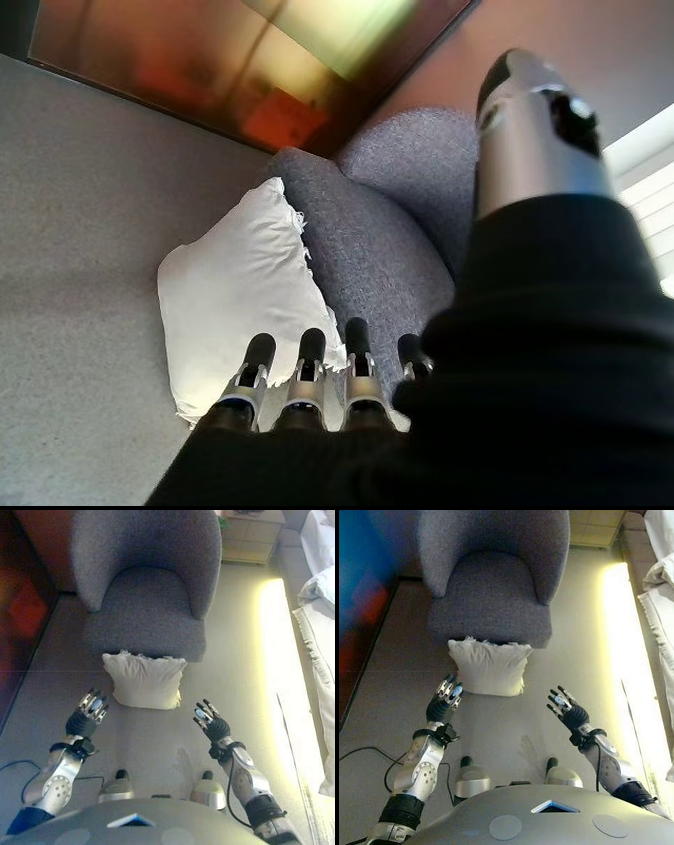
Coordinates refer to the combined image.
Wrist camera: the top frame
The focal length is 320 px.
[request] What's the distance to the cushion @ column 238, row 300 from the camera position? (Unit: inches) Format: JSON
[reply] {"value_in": 21.5}
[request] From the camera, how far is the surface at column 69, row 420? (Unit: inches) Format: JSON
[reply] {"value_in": 19.6}
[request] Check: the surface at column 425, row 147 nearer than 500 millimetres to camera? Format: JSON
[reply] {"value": false}
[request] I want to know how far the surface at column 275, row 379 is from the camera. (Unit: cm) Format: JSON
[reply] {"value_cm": 54.9}
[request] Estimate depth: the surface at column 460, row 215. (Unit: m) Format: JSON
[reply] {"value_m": 0.963}
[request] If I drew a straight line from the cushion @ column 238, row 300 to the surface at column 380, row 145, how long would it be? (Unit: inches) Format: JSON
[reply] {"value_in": 20.4}
